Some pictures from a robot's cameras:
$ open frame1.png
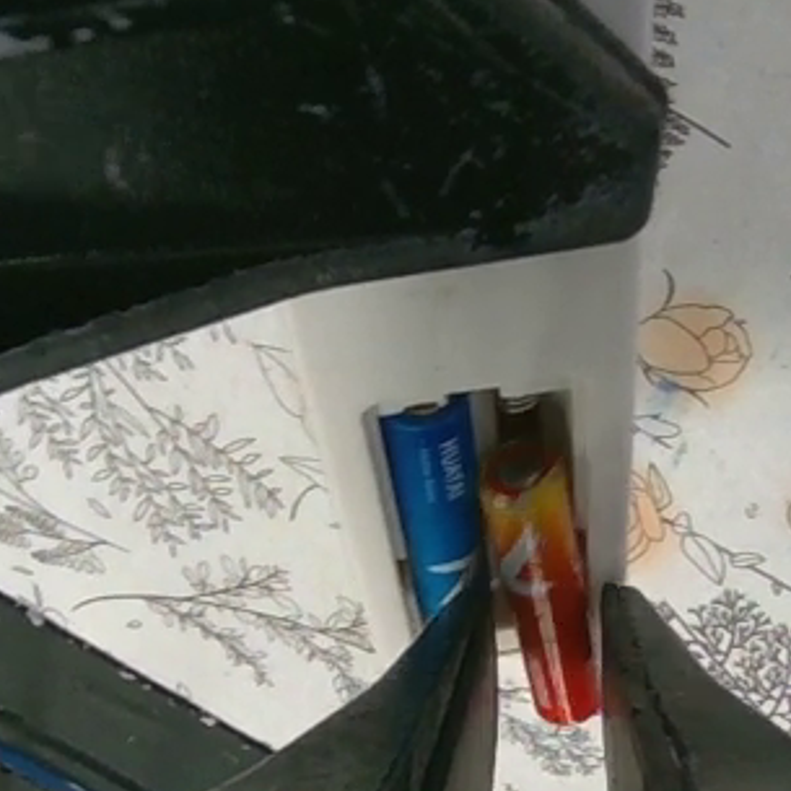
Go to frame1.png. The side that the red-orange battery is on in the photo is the right.
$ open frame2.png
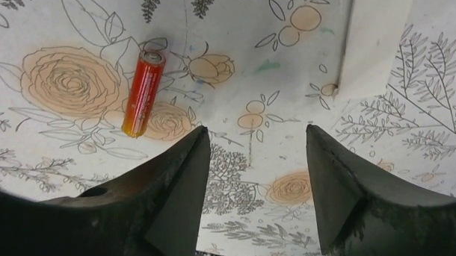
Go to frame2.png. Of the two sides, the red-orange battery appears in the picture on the left.
